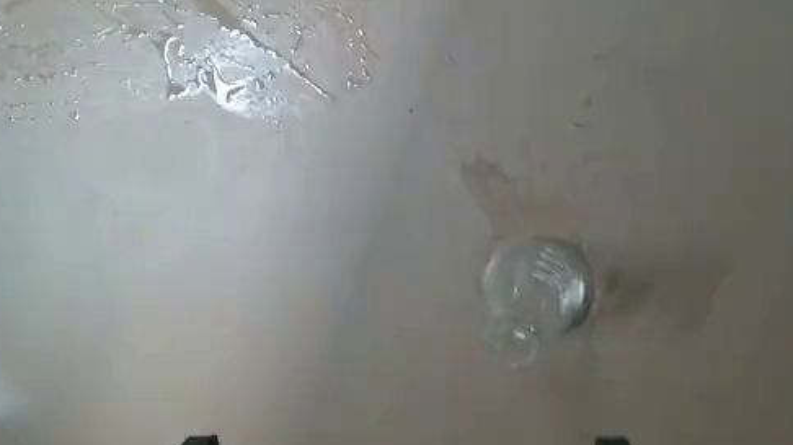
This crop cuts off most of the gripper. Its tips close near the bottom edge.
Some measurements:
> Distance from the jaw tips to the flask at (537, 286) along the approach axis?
39.1 cm
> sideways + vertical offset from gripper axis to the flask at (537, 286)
right 8.5 cm, down 4.6 cm
